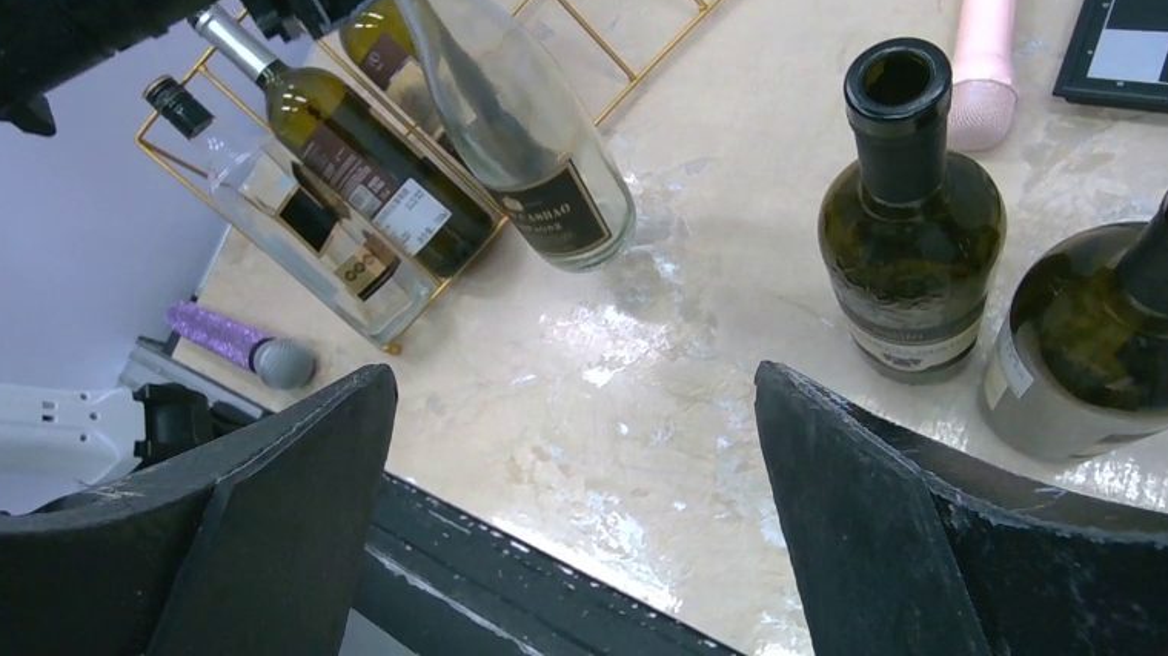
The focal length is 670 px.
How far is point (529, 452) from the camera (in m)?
0.54
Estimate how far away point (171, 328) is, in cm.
84.9
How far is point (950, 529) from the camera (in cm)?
7.6
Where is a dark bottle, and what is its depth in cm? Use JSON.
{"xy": [358, 165], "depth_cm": 53.9}
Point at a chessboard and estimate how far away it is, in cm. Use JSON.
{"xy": [1141, 53], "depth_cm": 41.3}
